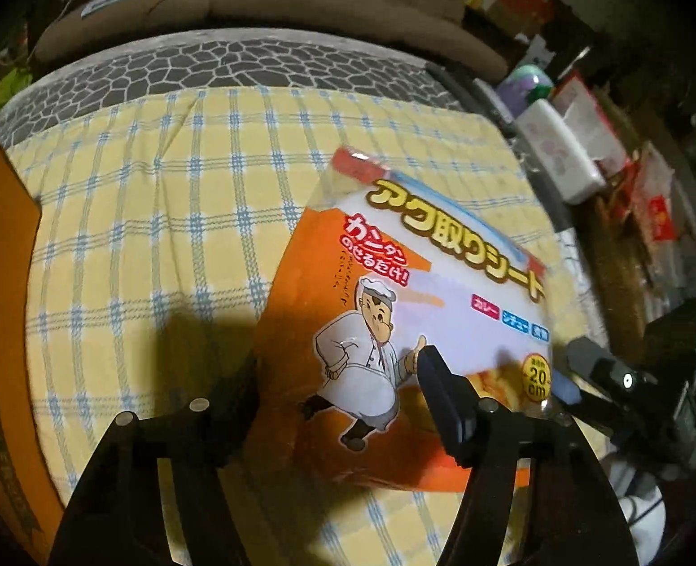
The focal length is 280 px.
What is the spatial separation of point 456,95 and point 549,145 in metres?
0.17

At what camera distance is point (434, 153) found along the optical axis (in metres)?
0.24

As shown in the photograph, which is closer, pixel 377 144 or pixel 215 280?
pixel 215 280

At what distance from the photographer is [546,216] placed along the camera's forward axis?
28.8 cm

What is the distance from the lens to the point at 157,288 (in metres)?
0.12

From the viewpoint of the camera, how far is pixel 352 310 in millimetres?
123

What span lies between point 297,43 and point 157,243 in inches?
12.51

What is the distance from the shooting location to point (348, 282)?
0.13 metres

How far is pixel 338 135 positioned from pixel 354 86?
106 mm

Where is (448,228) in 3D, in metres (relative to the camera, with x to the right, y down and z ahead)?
(0.064, -0.035, 0.166)

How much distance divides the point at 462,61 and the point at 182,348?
124.2cm

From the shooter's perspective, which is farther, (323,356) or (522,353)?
(522,353)

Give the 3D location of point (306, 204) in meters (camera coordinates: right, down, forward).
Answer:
(-0.026, -0.049, 0.167)

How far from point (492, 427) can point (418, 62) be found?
51.2cm

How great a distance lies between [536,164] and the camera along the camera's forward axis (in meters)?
0.33

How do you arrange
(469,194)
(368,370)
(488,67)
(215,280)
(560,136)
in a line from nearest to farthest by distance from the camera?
(368,370) → (215,280) → (469,194) → (560,136) → (488,67)

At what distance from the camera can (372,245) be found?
143mm

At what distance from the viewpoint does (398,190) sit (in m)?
0.17

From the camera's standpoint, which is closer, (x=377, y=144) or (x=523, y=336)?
(x=523, y=336)

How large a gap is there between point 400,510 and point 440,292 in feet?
0.44

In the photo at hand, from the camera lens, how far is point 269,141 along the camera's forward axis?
0.18 meters

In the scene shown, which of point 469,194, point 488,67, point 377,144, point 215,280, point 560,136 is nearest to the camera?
point 215,280

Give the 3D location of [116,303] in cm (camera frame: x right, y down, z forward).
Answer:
(-11.9, 1.1, 10.6)
